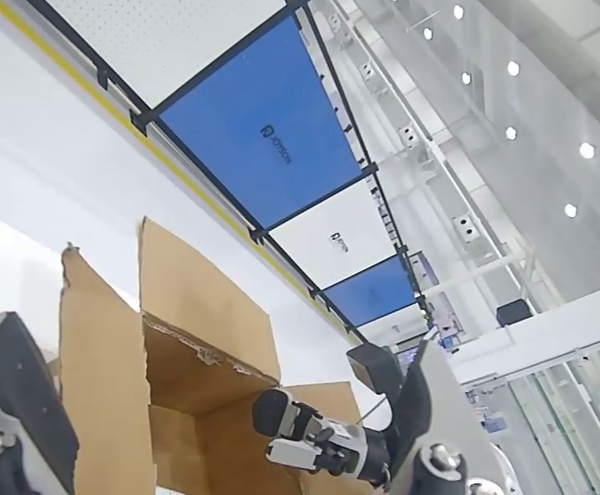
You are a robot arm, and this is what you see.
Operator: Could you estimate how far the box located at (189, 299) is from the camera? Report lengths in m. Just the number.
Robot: 0.440
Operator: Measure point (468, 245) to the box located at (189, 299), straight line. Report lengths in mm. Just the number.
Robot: 6437
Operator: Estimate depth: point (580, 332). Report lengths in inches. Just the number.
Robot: 219.5
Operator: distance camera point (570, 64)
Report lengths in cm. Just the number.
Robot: 592.5
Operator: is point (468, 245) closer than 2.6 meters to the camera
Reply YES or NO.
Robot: NO.
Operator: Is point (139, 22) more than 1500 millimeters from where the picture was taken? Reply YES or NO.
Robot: YES.
